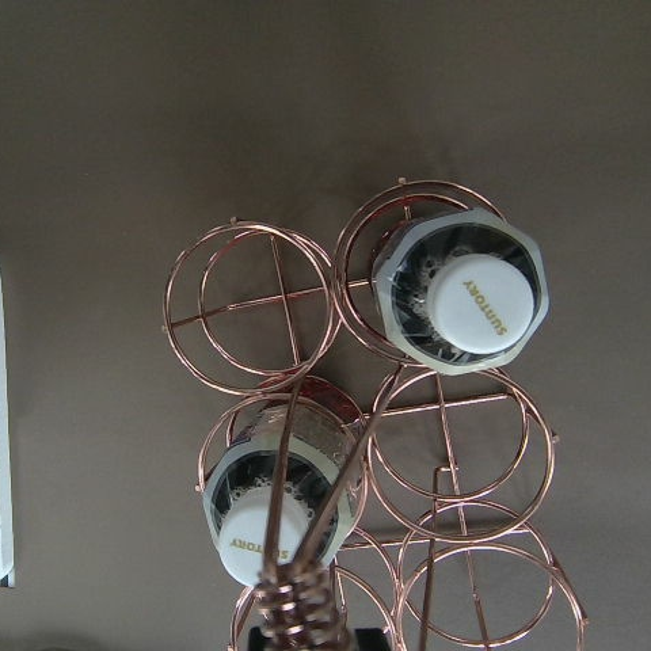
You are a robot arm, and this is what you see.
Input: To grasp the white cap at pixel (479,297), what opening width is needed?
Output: Close to 32 mm.
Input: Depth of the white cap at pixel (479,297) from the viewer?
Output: 197 mm from the camera.
